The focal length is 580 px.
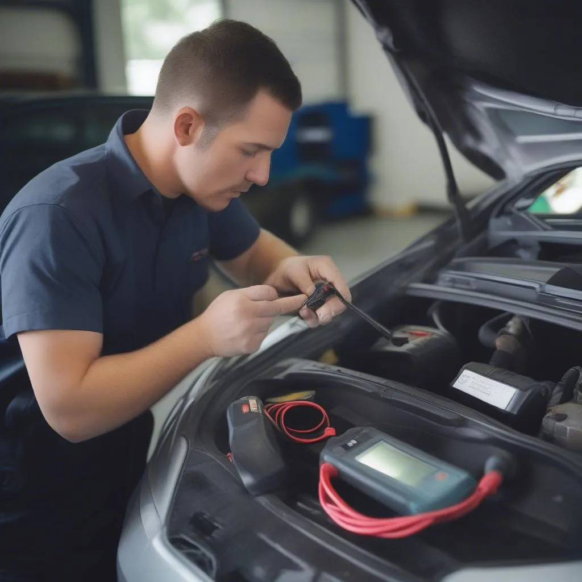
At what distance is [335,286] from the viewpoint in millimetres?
1042

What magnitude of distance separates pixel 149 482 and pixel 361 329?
1.58 ft

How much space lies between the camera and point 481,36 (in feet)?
3.16

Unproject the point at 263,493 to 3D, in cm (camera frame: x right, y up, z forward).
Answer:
(-3, -25, 72)

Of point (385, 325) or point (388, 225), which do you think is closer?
point (385, 325)

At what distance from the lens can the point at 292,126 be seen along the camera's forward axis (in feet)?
14.1

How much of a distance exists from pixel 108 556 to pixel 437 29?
115cm

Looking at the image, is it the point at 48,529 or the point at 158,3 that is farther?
the point at 158,3

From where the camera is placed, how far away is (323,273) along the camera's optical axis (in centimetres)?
106

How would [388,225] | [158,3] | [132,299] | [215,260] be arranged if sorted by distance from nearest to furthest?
[132,299]
[215,260]
[158,3]
[388,225]

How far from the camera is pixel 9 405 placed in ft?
3.28

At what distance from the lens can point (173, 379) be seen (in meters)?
0.88

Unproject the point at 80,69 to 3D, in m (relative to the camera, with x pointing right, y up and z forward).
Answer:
(-1.34, 1.42, 3.71)

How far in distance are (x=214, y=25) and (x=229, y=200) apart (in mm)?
285

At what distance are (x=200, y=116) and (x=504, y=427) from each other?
639 mm

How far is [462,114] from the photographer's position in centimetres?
129

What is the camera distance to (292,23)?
186 inches

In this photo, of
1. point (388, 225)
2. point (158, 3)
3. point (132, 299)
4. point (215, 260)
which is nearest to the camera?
point (132, 299)

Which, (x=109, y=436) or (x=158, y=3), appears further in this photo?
(x=158, y=3)

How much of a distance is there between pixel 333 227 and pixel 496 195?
317 centimetres

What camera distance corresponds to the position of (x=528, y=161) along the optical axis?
4.47 feet

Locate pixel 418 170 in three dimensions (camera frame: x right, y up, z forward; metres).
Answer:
(1.06, 1.01, 4.86)

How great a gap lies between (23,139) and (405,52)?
1048 mm
